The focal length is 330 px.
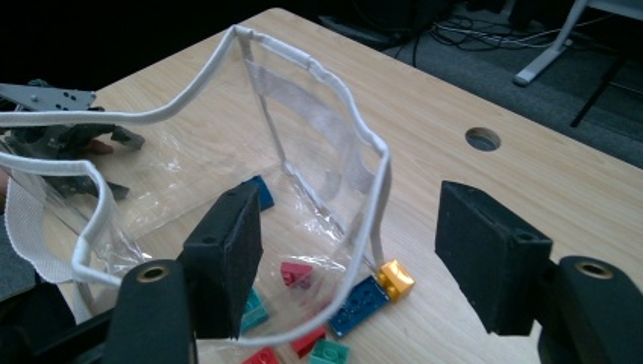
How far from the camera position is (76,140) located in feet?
1.375

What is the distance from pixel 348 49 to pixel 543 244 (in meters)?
0.624

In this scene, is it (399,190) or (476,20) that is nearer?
(399,190)

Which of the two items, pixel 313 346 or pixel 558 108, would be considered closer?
pixel 313 346

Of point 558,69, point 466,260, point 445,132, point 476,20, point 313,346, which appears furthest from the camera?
point 476,20

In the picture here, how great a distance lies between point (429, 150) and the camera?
1.518 feet

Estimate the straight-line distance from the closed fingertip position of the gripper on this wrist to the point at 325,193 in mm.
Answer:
310

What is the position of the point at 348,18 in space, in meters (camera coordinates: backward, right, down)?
(-1.797, 0.148, -0.893)

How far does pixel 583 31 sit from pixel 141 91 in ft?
7.373

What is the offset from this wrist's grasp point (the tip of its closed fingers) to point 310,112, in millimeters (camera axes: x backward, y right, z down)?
(-188, -19, -69)

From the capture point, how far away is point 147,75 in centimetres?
59.6

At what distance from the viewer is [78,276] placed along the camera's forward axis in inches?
5.72

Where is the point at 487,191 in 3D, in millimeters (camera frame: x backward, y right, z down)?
(-416, 211, 12)

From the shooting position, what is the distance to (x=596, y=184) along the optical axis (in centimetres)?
41.9

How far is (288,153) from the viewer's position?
0.467 meters

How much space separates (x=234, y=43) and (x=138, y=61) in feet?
3.509

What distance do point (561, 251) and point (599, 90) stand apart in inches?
52.48

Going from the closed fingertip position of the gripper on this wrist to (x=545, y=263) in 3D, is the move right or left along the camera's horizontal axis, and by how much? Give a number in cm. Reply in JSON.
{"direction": "right", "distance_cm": 3.8}

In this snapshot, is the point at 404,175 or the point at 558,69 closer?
the point at 404,175

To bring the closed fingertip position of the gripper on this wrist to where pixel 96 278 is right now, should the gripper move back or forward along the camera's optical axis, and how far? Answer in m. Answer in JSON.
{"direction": "forward", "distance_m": 0.033}

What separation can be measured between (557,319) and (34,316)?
55.1 cm

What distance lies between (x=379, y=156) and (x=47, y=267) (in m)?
0.221

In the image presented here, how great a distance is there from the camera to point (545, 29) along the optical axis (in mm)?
1861

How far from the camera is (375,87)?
555 millimetres

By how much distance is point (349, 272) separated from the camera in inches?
6.46

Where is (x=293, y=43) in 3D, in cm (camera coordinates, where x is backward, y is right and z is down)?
(-64.9, -5.4, -27.4)

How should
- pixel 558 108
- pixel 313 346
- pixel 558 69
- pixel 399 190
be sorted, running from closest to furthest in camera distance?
1. pixel 313 346
2. pixel 399 190
3. pixel 558 108
4. pixel 558 69
